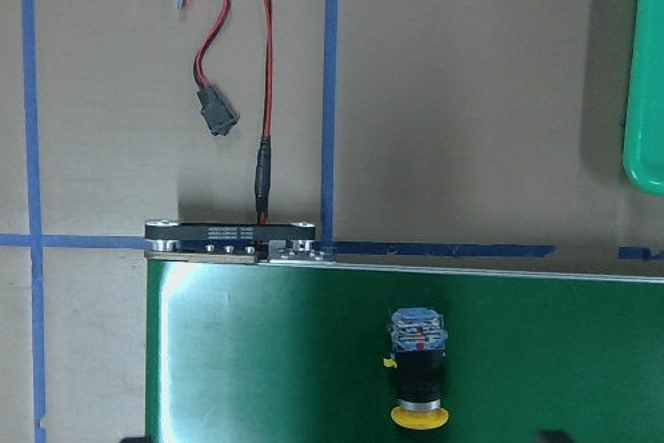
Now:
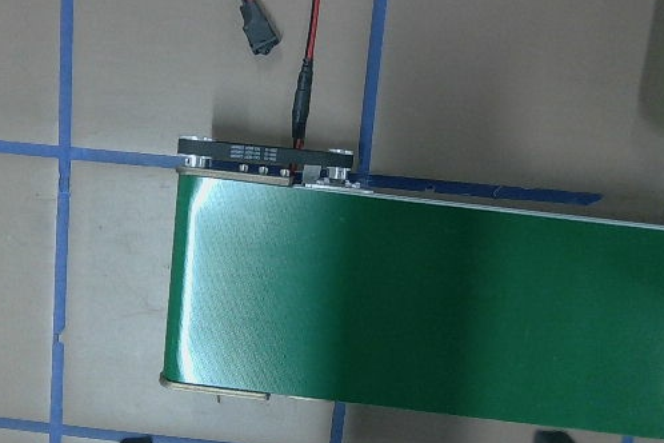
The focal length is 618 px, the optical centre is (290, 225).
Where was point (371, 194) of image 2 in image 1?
[335, 265]
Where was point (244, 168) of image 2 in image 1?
[210, 249]
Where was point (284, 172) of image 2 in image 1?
[249, 250]
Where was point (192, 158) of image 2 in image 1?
[159, 242]
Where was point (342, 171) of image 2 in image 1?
[305, 243]
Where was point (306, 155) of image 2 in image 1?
[269, 230]
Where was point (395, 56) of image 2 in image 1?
[348, 129]
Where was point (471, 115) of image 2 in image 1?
[425, 179]
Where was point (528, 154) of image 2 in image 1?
[482, 211]
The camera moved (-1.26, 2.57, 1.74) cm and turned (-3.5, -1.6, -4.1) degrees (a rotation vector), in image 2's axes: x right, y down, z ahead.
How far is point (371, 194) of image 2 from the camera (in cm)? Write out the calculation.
Same point in image 1: (335, 265)
Lens distortion: small
Corrected for the turn = (335, 265) rotated by (3.5, 1.6, 4.1) degrees = (351, 231)
Parallax in y = 231 - 194 = 37 px
Pixels from centre = 231 - 225 = 6 px
Depth = (focal length * move down - pixels from centre * move ahead) / parallax = (618 * 2.57 - 6 * 1.74) / 37 = (1588.26 - 10.44) / 37 = 1577.82 / 37 = 42.6 cm
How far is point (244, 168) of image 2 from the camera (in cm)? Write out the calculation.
Same point in image 1: (210, 249)
Lens distortion: small
Corrected for the turn = (210, 249) rotated by (3.5, 1.6, 4.1) degrees = (227, 206)
Parallax in y = 206 - 168 = 38 px
Pixels from centre = 206 - 225 = -19 px
Depth = (focal length * move down - pixels from centre * move ahead) / parallax = (618 * 2.57 - (-19) * 1.74) / 38 = (1588.26 - (-33.06)) / 38 = 1621.32 / 38 = 42.7 cm
